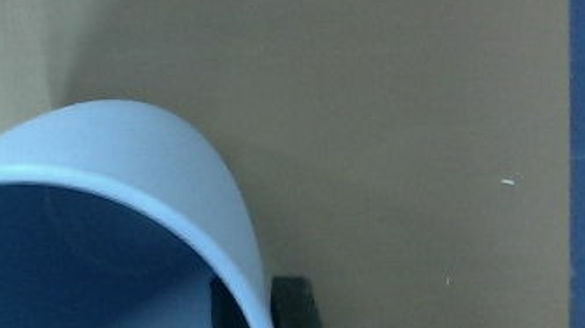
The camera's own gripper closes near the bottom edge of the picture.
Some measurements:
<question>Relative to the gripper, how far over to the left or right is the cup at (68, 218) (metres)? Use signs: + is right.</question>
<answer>-0.053</answer>
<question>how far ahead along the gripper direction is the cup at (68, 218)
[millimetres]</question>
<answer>81</answer>
